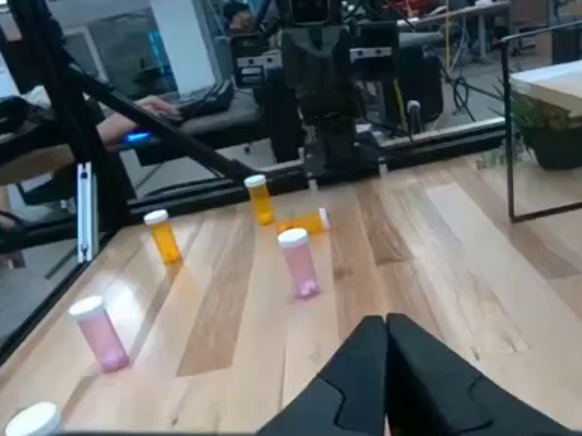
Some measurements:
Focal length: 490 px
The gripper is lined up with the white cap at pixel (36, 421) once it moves 18.0cm left and 12.8cm down.
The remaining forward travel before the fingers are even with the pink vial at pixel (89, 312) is 24.2cm.
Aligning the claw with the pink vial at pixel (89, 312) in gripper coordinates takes 20.7cm left and 12.1cm down.
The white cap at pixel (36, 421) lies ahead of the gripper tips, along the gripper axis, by 12.3cm.
